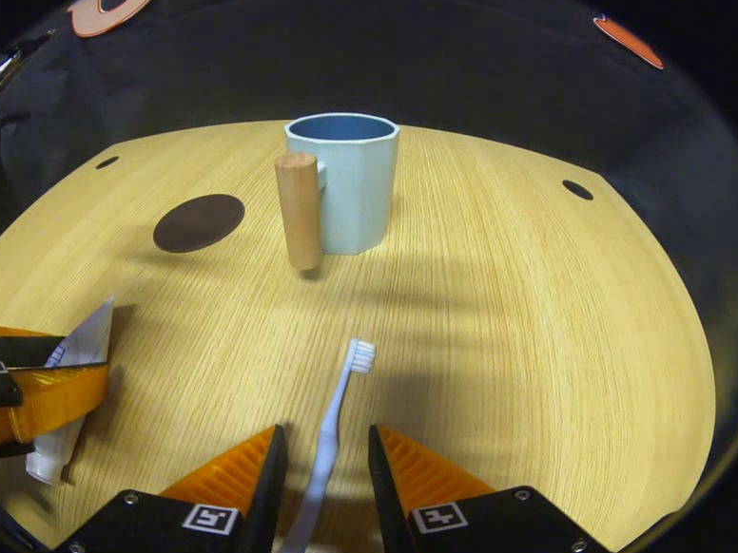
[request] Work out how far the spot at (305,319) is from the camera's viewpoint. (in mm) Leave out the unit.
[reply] 190
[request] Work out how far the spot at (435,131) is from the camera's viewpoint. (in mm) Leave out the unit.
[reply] 473
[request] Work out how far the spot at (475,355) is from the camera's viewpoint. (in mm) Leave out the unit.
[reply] 181
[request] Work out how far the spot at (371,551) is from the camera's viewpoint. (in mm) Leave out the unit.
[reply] 94
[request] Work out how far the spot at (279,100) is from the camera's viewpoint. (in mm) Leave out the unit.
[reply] 457
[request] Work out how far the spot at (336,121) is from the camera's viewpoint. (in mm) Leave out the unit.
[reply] 205
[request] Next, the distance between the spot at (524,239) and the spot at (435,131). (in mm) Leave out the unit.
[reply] 310
